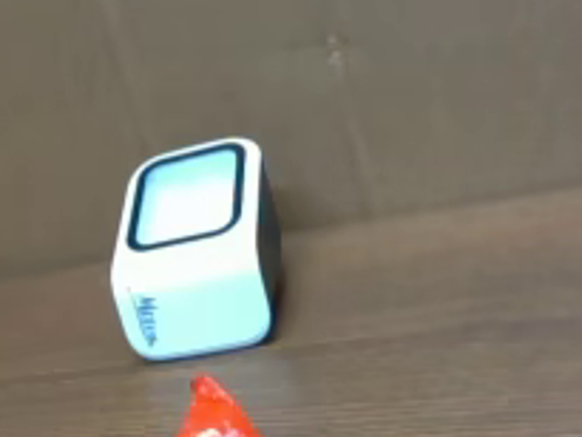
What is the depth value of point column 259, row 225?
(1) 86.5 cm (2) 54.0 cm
2

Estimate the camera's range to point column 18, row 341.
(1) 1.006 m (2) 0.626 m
2

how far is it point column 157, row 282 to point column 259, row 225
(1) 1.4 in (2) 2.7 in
2

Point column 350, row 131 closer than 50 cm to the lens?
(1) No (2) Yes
1

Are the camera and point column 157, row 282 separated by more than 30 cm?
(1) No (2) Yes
2

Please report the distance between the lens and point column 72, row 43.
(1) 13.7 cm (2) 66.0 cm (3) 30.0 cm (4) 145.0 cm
2

